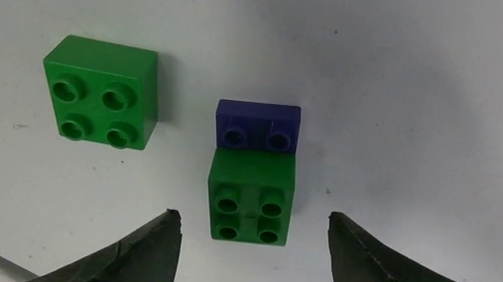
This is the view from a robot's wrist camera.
Operator: If a cursor that belongs on the green brick at pixel column 251, row 182 sat on the green lego at pixel column 103, row 83 instead, which way would it be off, right or left?
Robot: Left.
Operator: To bring the green lego at pixel column 103, row 83 within the gripper's grasp, should the gripper travel toward the camera image's right side?
Robot: No.
